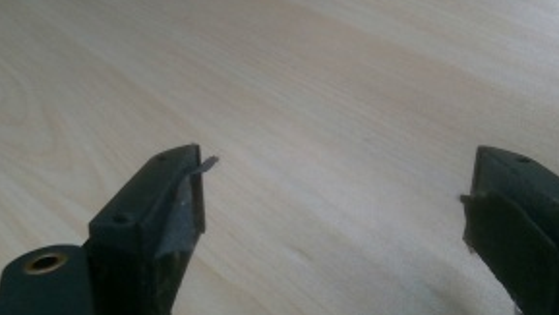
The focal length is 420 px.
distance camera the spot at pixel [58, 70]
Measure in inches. 8.6 in
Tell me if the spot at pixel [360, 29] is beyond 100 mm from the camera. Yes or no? yes
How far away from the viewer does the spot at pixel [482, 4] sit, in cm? 18.3 cm
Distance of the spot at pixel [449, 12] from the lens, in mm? 185 mm
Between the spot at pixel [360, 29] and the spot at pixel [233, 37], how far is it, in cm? 6.2 cm
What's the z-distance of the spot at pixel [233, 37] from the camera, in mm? 205 mm
